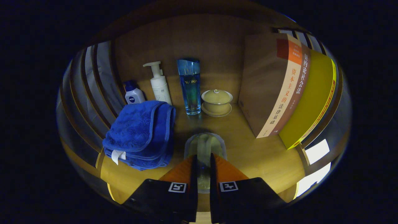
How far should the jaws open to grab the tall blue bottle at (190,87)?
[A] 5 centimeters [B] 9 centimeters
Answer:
[A]
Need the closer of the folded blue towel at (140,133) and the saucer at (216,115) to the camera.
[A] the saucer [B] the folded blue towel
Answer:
[B]
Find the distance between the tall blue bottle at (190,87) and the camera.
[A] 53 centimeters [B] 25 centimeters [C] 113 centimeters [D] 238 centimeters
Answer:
[B]
